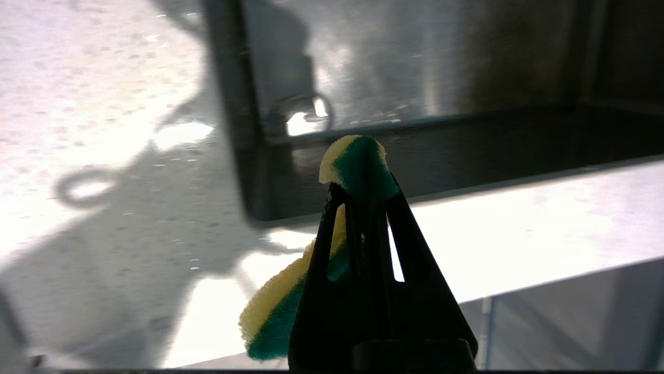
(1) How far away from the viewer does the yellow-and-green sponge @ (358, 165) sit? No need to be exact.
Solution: I'd say 12 cm.
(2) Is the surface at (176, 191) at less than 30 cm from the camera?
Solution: yep
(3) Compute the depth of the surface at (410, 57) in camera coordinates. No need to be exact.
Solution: Around 42 cm.
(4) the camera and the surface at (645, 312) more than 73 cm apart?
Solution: nope
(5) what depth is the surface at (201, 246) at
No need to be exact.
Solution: The surface at (201, 246) sits about 22 cm away.
